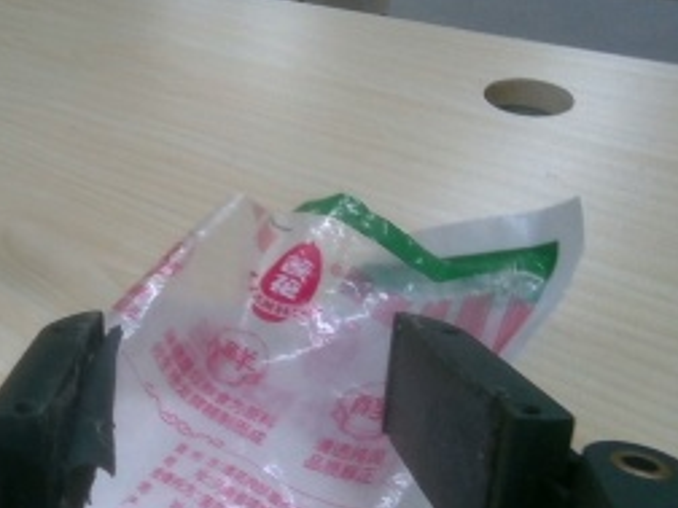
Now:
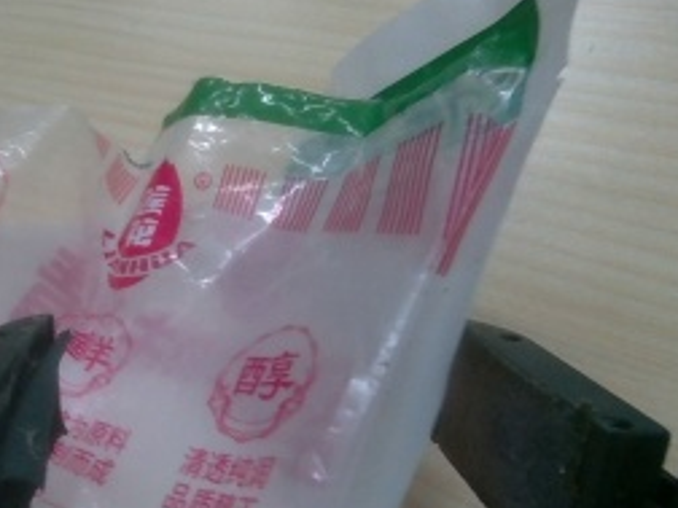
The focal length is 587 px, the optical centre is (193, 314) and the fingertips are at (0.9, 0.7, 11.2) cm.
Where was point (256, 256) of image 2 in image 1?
[361, 331]
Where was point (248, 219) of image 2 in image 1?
[357, 304]
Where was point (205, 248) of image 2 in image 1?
[327, 314]
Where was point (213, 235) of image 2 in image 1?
[334, 307]
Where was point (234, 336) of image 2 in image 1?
[348, 377]
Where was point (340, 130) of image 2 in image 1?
[424, 272]
